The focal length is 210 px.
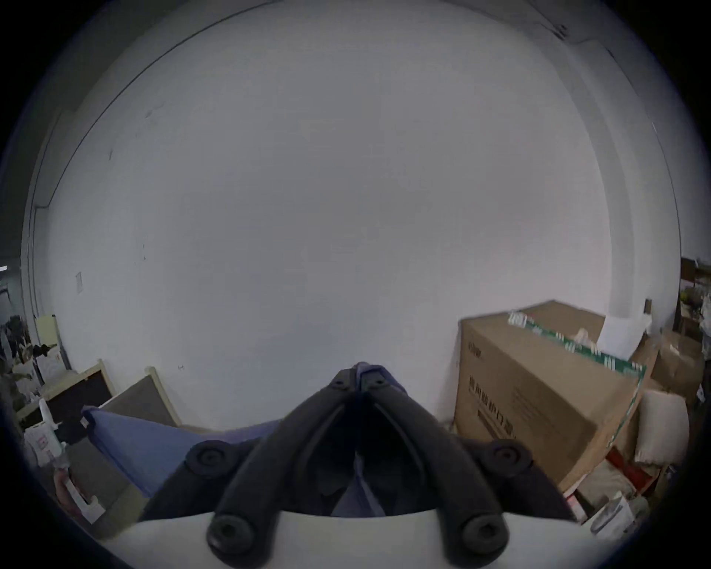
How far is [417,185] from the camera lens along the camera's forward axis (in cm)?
64.0

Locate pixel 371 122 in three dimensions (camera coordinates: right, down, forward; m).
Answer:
(0.057, -0.575, 0.600)

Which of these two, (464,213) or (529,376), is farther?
(464,213)

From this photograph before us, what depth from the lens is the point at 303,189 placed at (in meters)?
0.65

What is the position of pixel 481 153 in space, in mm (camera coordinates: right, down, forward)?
(483, -504, 607)

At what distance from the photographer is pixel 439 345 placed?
0.73m

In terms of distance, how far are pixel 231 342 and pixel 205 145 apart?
0.83m

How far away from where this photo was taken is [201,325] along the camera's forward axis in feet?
2.34

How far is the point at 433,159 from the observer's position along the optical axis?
0.62 meters

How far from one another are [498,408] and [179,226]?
4.320ft

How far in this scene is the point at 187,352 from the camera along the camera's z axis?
733mm

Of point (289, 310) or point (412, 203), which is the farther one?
point (289, 310)

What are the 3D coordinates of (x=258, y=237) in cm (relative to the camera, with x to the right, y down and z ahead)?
(-33.7, -16.4, 66.9)

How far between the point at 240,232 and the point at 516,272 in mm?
1064

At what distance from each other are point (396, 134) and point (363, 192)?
256 millimetres

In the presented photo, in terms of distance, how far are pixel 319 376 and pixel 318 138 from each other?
867mm

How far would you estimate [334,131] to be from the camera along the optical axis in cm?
60.8

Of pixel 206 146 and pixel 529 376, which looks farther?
pixel 206 146

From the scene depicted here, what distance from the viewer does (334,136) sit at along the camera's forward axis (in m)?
0.61

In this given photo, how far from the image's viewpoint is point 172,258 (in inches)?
26.57

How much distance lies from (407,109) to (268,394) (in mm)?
1246
